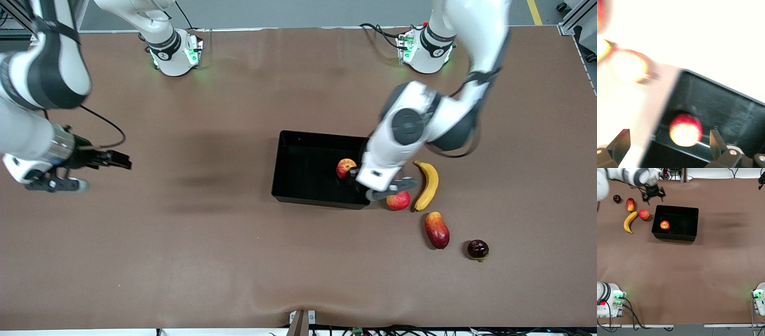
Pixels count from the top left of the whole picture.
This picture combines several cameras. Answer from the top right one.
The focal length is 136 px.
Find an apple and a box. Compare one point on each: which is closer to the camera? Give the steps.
Apple: at (685, 129), depth ≈ 30.6 cm
Box: at (733, 109), depth ≈ 35.9 cm
Comparison: 30.6 < 35.9
Answer: apple
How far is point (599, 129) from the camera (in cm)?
38.5
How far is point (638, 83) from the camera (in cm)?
35.1
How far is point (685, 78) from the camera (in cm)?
34.4
